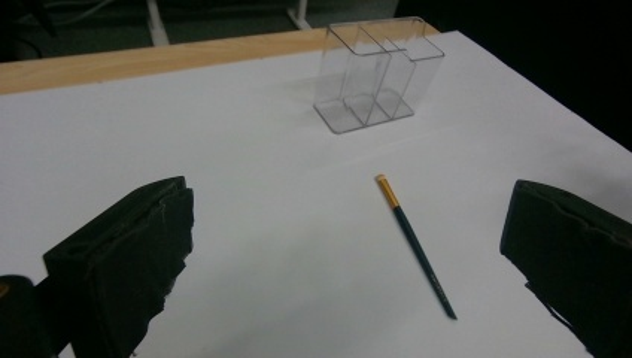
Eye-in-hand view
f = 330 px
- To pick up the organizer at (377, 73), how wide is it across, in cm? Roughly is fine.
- roughly 13 centimetres
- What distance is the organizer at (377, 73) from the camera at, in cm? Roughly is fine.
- roughly 33 centimetres
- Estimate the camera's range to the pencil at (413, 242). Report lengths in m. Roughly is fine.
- roughly 0.30 metres
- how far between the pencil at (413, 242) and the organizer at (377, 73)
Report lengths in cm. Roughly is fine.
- roughly 17 centimetres
